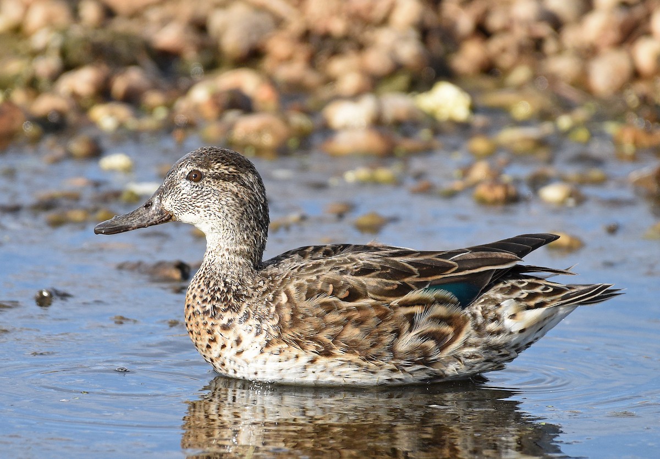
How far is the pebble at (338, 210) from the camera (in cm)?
1060.9
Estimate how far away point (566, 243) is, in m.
9.602
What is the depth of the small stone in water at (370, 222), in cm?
1018.0
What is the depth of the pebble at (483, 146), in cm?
1288.3
